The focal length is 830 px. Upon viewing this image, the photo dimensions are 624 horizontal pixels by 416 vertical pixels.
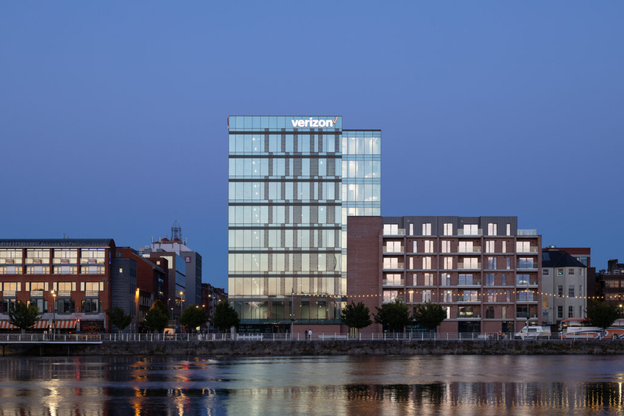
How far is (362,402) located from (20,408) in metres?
17.6

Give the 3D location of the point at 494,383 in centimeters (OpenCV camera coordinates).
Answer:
(1241, 1196, 5644)

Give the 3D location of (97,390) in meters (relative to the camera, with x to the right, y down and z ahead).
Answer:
(-13.59, 11.54, 52.66)

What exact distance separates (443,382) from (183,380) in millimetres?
18895

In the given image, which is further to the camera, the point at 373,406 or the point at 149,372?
the point at 149,372

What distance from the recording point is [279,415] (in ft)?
129

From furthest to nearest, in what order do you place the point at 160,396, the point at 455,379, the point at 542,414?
1. the point at 455,379
2. the point at 160,396
3. the point at 542,414

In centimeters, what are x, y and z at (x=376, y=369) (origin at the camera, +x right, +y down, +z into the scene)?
(577, 1447, 7450)

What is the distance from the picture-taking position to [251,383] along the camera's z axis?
58.0 m

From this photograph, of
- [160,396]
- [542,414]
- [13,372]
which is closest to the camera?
[542,414]

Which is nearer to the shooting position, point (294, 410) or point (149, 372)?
point (294, 410)

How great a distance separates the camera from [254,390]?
171ft

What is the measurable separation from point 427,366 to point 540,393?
95.1 ft

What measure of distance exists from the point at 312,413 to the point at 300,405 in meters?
3.49

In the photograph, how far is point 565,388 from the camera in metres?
52.9

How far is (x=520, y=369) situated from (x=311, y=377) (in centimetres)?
2104

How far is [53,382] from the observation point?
59844 mm

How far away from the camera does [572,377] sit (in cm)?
6278

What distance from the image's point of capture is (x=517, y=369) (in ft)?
243

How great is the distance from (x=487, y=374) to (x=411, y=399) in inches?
863

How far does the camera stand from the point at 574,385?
55.3m

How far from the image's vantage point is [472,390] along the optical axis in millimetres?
52000

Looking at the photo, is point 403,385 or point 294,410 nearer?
point 294,410
